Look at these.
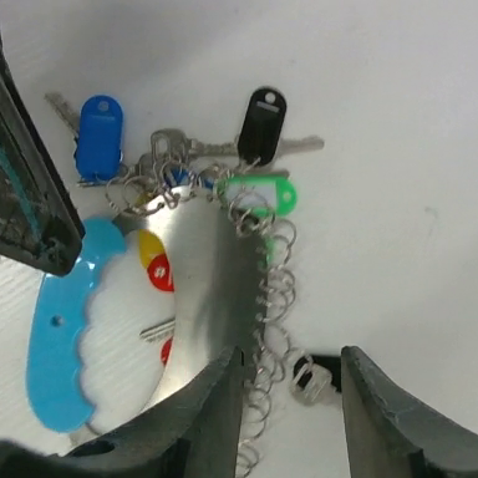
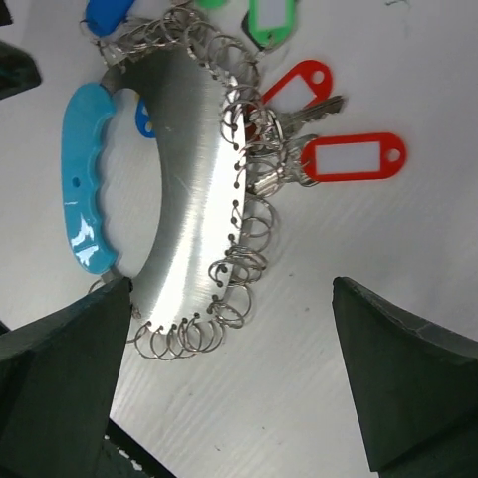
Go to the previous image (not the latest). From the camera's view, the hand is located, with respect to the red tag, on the right.
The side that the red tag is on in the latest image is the right.
